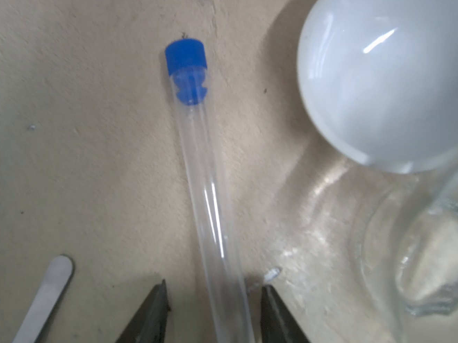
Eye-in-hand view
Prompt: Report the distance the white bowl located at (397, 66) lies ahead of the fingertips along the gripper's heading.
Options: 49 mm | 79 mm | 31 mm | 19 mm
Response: 31 mm

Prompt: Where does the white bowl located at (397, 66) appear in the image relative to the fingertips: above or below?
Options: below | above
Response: above

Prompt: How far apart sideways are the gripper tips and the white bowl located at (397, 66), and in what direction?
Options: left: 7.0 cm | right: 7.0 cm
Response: right: 7.0 cm

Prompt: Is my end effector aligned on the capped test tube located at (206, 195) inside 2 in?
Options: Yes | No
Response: Yes

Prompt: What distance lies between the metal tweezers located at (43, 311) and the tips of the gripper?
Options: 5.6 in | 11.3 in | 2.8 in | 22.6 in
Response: 2.8 in

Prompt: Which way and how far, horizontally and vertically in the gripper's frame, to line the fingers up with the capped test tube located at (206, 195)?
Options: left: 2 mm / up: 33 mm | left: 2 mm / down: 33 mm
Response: left: 2 mm / up: 33 mm

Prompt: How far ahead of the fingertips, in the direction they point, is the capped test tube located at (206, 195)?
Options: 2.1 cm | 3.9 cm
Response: 2.1 cm

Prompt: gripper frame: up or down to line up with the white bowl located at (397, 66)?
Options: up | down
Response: up

